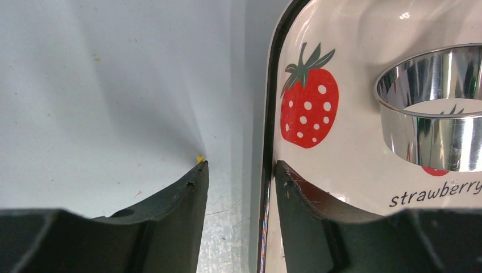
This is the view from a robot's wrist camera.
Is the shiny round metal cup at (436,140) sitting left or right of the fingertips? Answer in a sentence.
In this image, the shiny round metal cup at (436,140) sits on the gripper's right.
